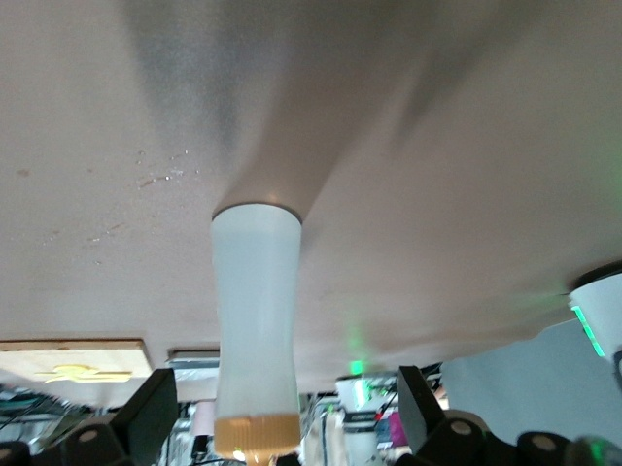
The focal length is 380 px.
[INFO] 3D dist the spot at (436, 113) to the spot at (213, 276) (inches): 10.8
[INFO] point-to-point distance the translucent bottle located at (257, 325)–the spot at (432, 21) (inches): 7.5
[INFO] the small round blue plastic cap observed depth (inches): not in this picture
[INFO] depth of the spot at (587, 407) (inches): 52.8
